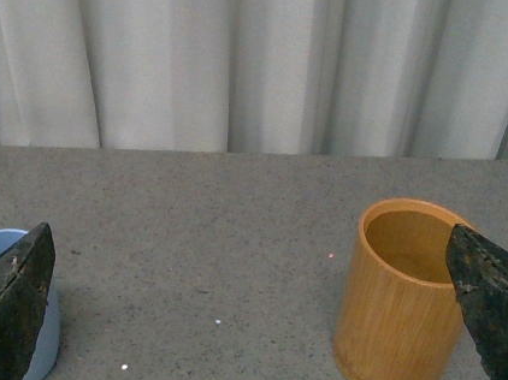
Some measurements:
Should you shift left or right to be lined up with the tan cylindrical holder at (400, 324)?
right
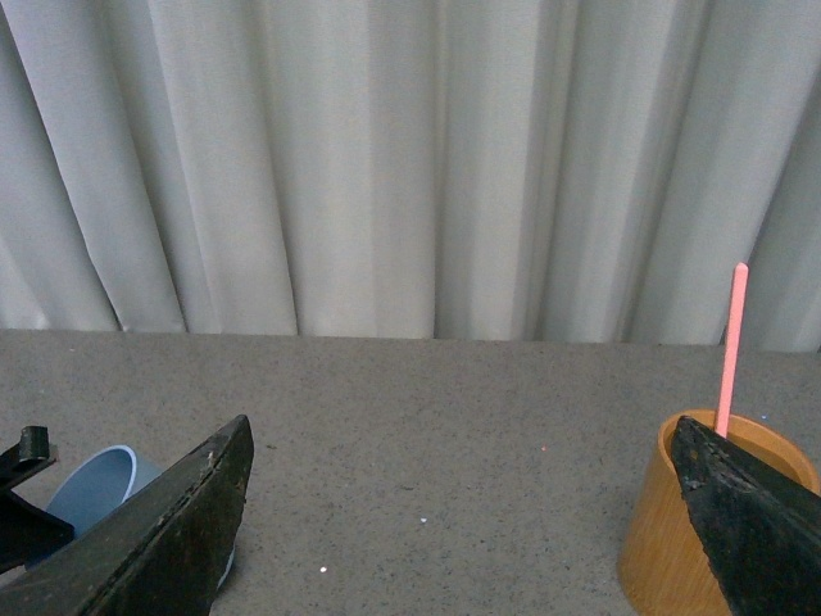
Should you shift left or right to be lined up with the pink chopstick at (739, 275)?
right
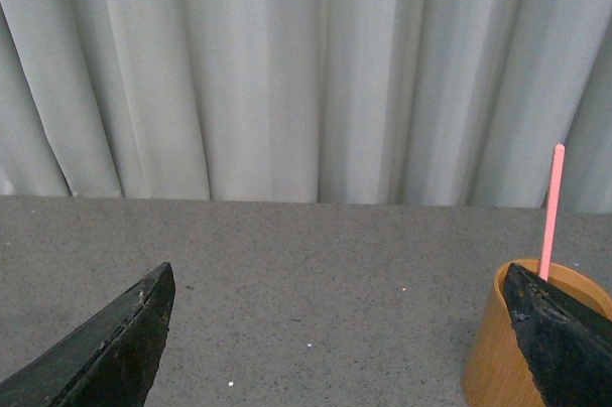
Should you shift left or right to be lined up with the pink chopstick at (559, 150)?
right
